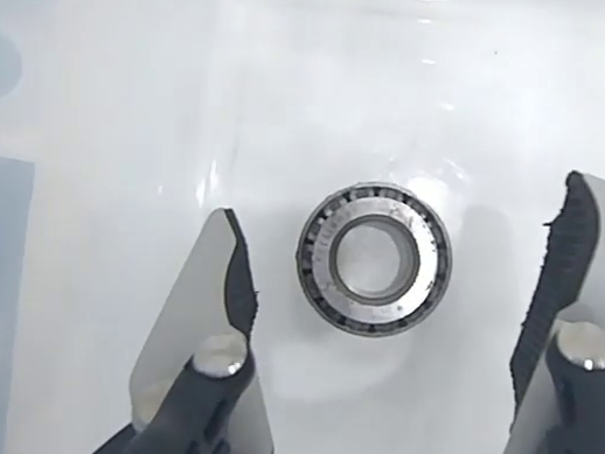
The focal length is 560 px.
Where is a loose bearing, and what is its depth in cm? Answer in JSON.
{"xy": [376, 258], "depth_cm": 14.8}
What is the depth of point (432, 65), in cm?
15.5
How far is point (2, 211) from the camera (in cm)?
14.2
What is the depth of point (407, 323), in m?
0.14
